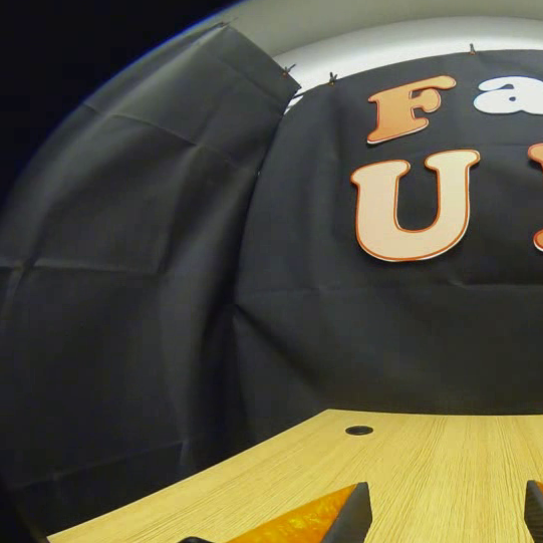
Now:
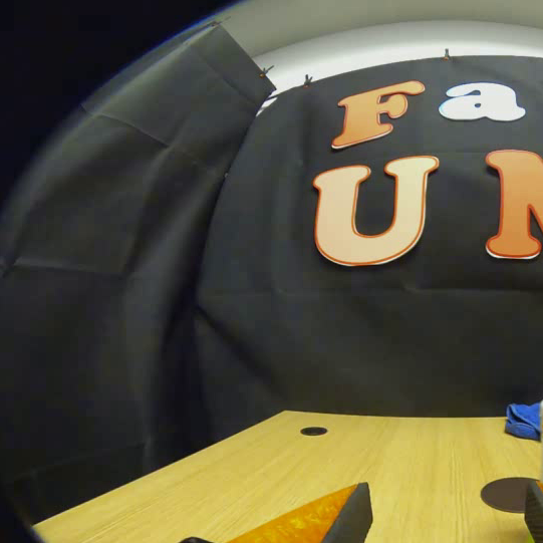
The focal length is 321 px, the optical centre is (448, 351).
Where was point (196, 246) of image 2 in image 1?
[231, 244]
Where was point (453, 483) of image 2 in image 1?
[506, 483]
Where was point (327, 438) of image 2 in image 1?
[374, 437]
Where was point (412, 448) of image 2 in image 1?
[463, 448]
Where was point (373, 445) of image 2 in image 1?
[422, 444]
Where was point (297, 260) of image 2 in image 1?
[338, 257]
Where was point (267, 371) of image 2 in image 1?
[310, 370]
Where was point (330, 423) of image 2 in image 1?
[375, 421]
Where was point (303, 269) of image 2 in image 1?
[345, 266]
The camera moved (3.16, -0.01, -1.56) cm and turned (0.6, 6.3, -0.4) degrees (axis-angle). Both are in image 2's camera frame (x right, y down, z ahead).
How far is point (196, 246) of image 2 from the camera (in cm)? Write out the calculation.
In image 1: (231, 244)
Lens distortion: too large to triangulate
Estimated depth: about 62.2 cm
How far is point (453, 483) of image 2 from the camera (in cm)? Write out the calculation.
In image 1: (506, 483)
Lens distortion: too large to triangulate
Estimated depth: about 41.8 cm
